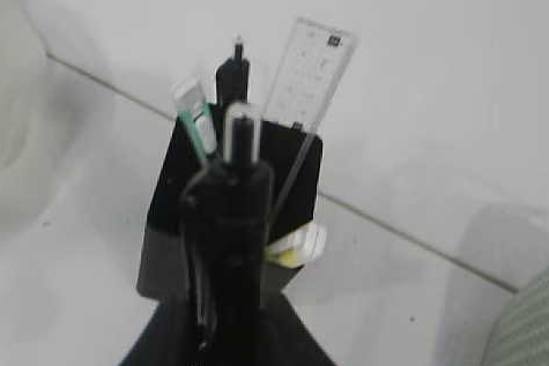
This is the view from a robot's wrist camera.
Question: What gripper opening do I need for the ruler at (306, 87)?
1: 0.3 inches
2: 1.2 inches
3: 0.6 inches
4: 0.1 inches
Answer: 2

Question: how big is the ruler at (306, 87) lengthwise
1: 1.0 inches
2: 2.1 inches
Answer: 2

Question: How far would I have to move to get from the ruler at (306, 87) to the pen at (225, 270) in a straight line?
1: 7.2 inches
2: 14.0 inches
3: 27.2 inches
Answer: 1

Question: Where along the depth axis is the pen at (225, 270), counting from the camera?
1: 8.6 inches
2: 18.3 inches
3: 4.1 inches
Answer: 3

